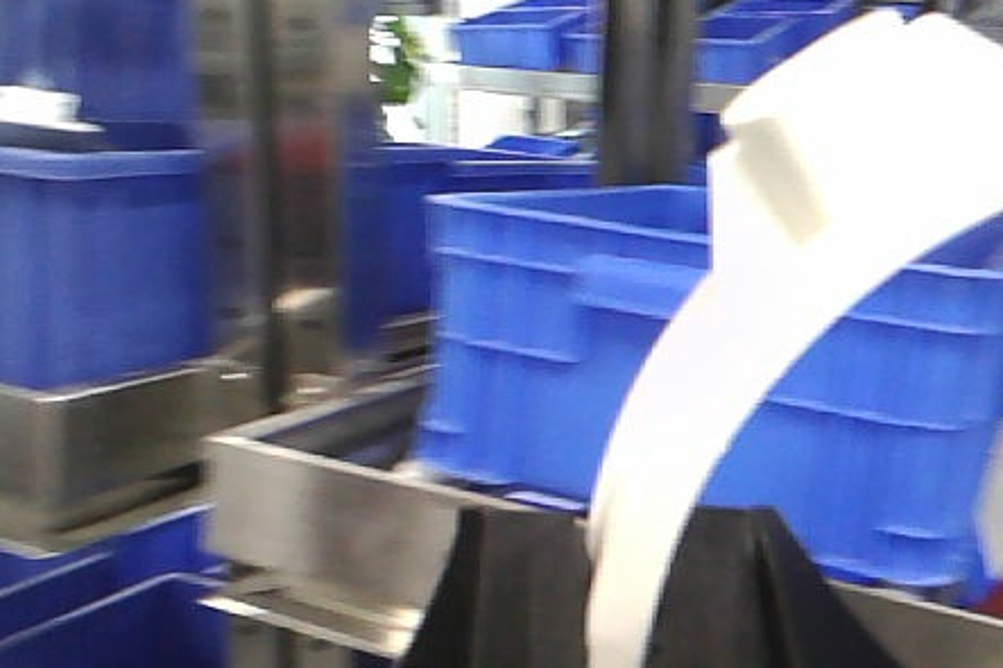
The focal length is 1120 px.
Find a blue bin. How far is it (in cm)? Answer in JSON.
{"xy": [44, 268], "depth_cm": 73.3}
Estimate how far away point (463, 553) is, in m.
0.109
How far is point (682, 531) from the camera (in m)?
0.107
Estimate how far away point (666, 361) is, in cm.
11.1
